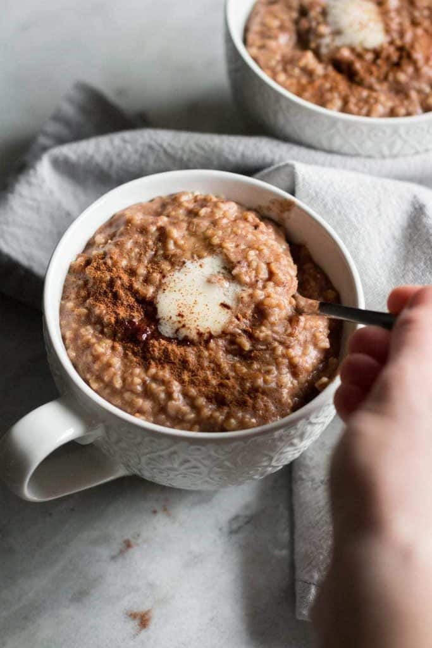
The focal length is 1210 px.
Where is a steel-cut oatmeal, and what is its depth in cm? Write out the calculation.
Pixel: (198, 315)
Edge pixels: (66, 278), (336, 357)
Span in pixels = sqrt((336 - 66)^2 + (357 - 278)^2) = 281 px
Real span: about 10.4 cm
Depth = focal length * real span / span in pixels = 1210 * 10.4 / 281 = 44.8 cm
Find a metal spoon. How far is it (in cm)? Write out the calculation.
Pixel: (343, 312)
Edge pixels: (295, 303), (394, 323)
Span in pixels = sqrt((394 - 295)^2 + (323 - 303)^2) = 101 px
Real span: about 3.6 cm
Depth = focal length * real span / span in pixels = 1210 * 3.6 / 101 = 43.1 cm
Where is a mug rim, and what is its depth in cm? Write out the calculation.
Pixel: (154, 426)
Edge pixels: (45, 314), (361, 306)
Span in pixels = sqrt((361 - 45)^2 + (314 - 306)^2) = 316 px
Real span: about 11.3 cm
Depth = focal length * real span / span in pixels = 1210 * 11.3 / 316 = 43.3 cm
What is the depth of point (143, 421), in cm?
42.0
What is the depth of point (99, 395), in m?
0.433
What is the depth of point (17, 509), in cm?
49.9
